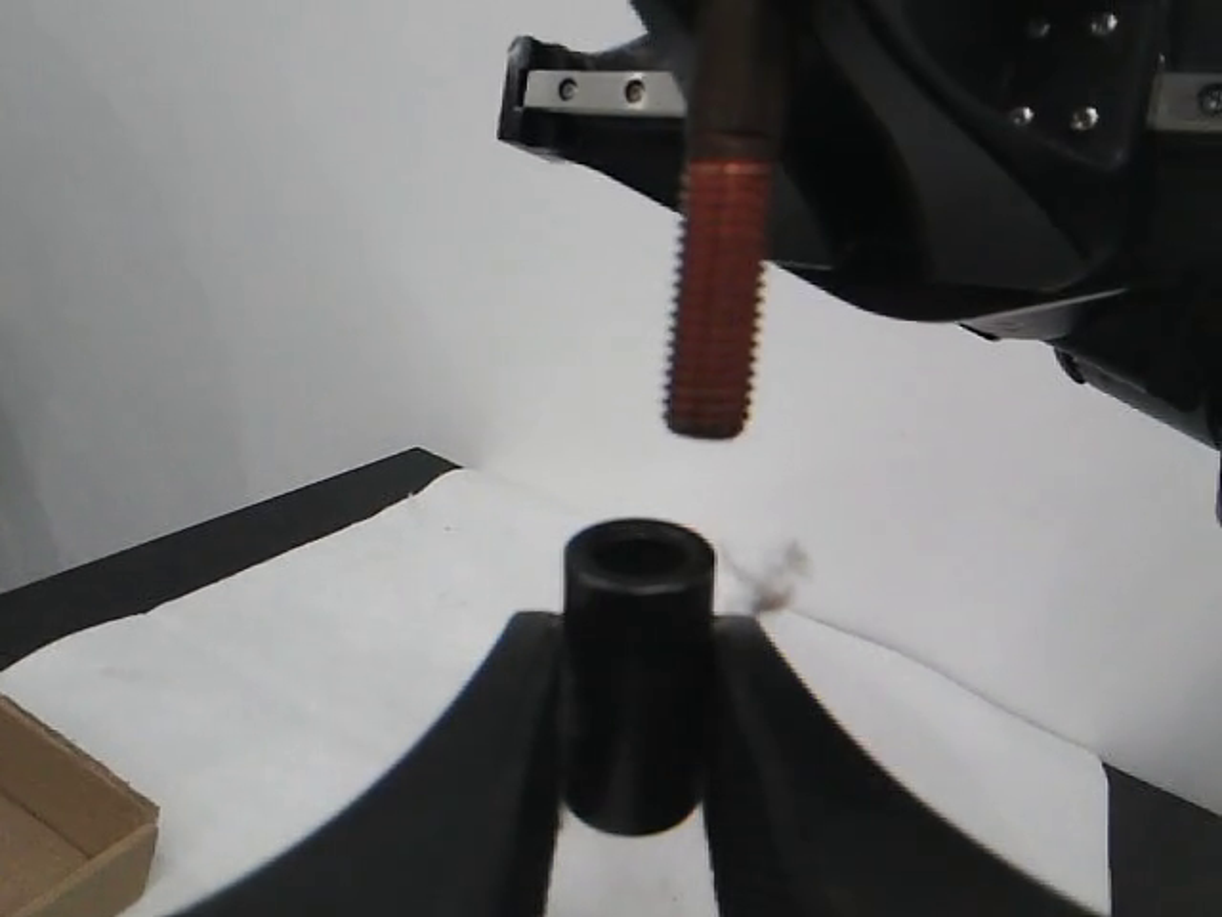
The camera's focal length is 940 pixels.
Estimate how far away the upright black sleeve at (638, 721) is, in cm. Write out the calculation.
Actual span ≈ 3.6 cm
Edges: (638, 518), (638, 835)
Span in the image = 835 - 518 = 317 px
Depth = focal length × actual span / span in the image = 940 × 3.6 / 317 = 10.7 cm
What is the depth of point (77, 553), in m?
1.226
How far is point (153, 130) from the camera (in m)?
1.004
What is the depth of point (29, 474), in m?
1.224
